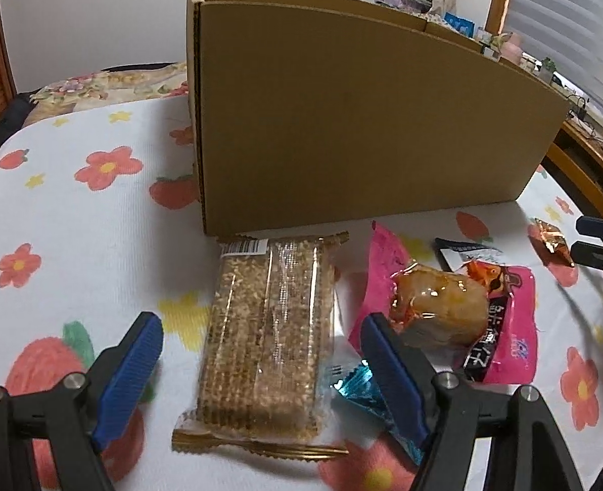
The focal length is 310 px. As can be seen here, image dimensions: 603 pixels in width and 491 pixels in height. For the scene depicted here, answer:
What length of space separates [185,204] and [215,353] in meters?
0.111

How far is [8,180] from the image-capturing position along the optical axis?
0.166 metres

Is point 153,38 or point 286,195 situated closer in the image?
point 286,195

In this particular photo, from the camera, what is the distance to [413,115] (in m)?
0.141

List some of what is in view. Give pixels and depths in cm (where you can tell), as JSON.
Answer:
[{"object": "cardboard box", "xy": [358, 126], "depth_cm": 13.9}, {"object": "floral worktop", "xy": [65, 212], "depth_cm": 16.0}, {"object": "clear-wrapped cereal bar", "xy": [270, 339]}]

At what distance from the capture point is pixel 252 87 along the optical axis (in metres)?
0.108

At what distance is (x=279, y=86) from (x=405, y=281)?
101mm

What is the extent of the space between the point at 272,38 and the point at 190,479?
0.554 feet

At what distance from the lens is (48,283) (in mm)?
127

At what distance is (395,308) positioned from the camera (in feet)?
0.438

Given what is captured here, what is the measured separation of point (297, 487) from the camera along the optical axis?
0.096 m

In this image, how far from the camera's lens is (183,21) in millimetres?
1421

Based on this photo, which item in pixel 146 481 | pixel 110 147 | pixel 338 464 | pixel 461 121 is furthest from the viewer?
pixel 110 147

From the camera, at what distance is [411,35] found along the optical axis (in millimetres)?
104

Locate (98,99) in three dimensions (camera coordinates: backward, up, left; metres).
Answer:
(-0.782, 0.485, 0.658)

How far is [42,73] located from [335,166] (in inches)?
86.08

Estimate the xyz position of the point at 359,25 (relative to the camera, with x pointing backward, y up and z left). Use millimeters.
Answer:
(-96, 84, -25)

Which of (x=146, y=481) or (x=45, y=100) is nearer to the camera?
(x=146, y=481)
